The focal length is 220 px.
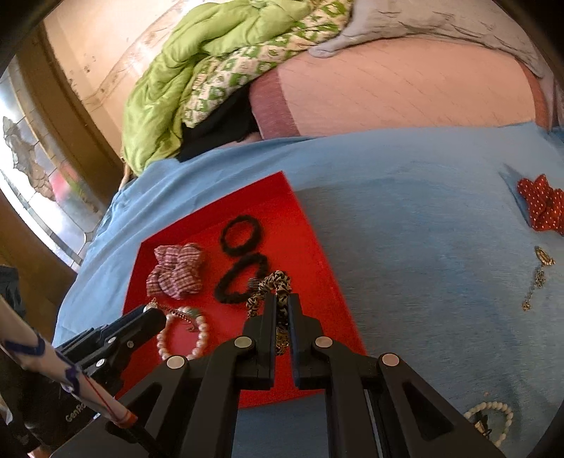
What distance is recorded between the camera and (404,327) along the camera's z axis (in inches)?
5.15

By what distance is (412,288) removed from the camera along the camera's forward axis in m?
0.146

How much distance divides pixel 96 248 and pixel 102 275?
188mm

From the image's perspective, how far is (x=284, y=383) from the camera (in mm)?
135

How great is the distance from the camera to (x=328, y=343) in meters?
0.078

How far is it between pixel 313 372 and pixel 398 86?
45.4 cm

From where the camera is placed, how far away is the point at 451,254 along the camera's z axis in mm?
145

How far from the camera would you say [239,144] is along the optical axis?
48.6 cm

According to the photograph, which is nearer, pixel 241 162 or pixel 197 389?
pixel 197 389

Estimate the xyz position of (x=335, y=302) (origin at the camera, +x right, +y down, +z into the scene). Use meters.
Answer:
(0.045, 0.047, 0.163)

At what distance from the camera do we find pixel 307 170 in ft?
1.008

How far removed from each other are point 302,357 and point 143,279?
272 millimetres

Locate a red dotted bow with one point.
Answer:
[542, 204]

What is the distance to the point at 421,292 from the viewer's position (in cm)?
14.0

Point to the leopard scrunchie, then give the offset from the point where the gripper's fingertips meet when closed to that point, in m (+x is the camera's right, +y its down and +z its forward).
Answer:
(273,281), offset (-0.004, -0.012, 0.004)

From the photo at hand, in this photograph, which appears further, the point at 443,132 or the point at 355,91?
the point at 355,91

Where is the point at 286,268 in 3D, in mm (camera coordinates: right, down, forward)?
(7, 24, 204)

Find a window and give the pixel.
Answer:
(28,168)

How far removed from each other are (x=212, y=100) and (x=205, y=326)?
479 mm

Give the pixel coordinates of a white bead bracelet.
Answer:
(493, 419)
